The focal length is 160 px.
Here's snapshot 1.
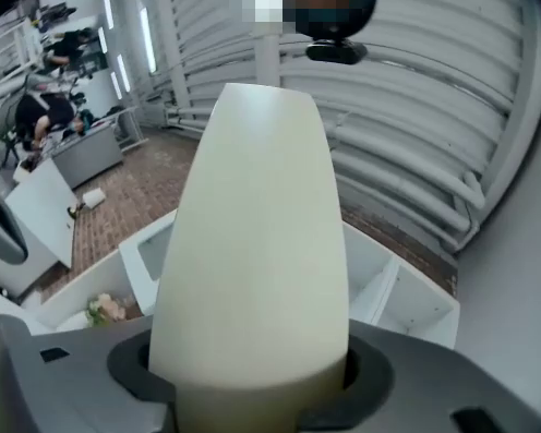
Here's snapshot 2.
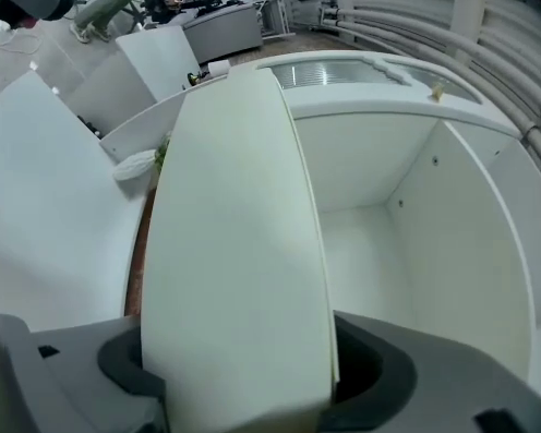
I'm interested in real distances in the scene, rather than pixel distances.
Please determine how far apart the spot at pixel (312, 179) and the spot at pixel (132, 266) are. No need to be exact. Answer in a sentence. A string stretched from the spot at pixel (312, 179) to the spot at pixel (132, 266) would measure 23 inches.
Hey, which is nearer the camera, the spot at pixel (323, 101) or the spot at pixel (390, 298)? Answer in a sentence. Between the spot at pixel (323, 101) and the spot at pixel (390, 298), the one more in the foreground is the spot at pixel (323, 101).
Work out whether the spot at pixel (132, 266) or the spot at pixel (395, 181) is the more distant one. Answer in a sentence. For the spot at pixel (132, 266) versus the spot at pixel (395, 181), the deeper object is the spot at pixel (132, 266).
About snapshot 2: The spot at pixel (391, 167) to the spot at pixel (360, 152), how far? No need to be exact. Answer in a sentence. A straight line from the spot at pixel (391, 167) to the spot at pixel (360, 152) would be 3 inches long.
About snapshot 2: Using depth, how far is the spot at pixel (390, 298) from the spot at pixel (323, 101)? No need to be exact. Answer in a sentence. The spot at pixel (390, 298) and the spot at pixel (323, 101) are 14 inches apart.
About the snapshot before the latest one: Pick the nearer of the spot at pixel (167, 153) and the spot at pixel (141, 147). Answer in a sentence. Between the spot at pixel (167, 153) and the spot at pixel (141, 147), the one that comes first in depth is the spot at pixel (167, 153).
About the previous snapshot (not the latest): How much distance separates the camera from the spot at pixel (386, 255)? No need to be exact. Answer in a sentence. The range from the camera to the spot at pixel (386, 255) is 20 inches.
